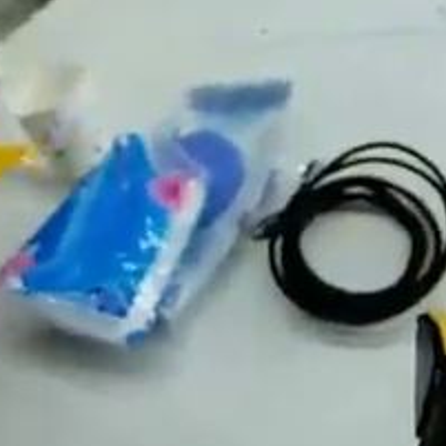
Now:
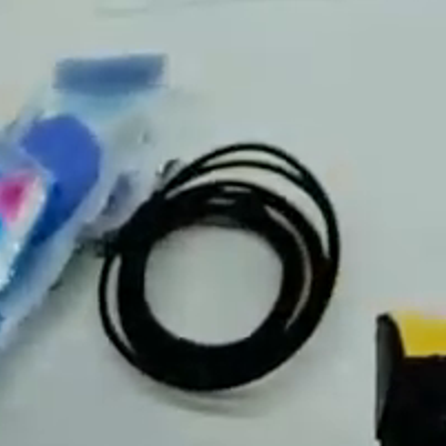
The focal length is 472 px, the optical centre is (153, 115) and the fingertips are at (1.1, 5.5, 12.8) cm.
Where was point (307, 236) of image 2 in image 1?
[426, 213]
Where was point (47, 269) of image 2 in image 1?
[214, 248]
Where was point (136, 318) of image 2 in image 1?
[302, 281]
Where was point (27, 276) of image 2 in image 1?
[196, 253]
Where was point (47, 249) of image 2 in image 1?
[212, 232]
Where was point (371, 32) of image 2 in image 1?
out of view
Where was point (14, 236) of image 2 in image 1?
[182, 221]
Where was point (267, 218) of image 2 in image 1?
[395, 202]
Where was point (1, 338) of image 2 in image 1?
[179, 304]
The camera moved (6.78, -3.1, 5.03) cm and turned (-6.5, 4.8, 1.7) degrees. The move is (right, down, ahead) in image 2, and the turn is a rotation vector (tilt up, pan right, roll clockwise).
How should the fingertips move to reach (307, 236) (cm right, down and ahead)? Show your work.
In image 1: (426, 213)
Lens distortion: too large to triangulate
Estimated depth ≈ 19.6 cm
Right of the camera ≈ 6.8 cm
Down from the camera ≈ 5.4 cm
From the fingertips = (right, down, depth) − fingertips = (6.8, 5.4, 19.6) − (1.1, 5.5, 12.8) = (5.7, -0.1, 6.8) cm
Between the fingers? no
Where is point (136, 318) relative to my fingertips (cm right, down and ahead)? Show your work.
In image 1: (302, 281)
Lens distortion: too large to triangulate
Estimated depth ≈ 18.6 cm
Right of the camera ≈ -0.7 cm
Down from the camera ≈ 8.6 cm
From the fingertips = (right, down, depth) − fingertips = (-0.7, 8.6, 18.6) − (1.1, 5.5, 12.8) = (-1.8, 3.1, 5.8) cm
Between the fingers? no
